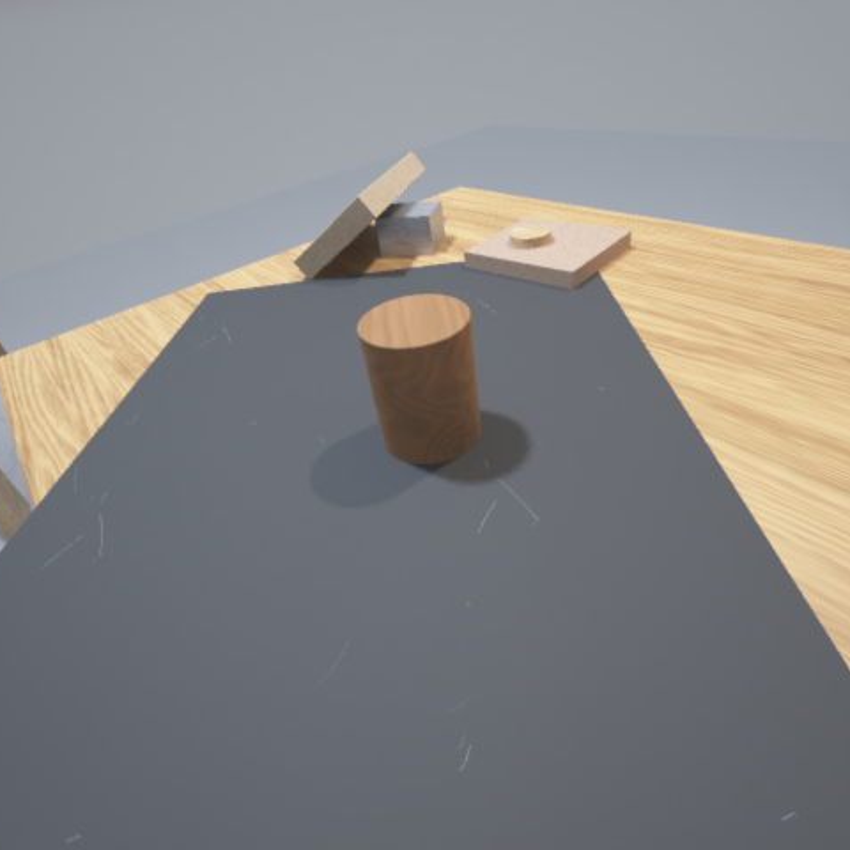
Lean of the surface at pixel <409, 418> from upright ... 0 degrees
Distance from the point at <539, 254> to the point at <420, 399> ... 23.9 cm
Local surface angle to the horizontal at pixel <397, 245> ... 90 degrees
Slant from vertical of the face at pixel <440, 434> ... 0 degrees
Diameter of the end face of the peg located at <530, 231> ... 3.4 cm
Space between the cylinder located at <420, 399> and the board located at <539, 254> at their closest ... 15.9 cm
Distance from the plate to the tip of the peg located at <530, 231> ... 0.9 cm
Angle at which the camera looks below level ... 37 degrees
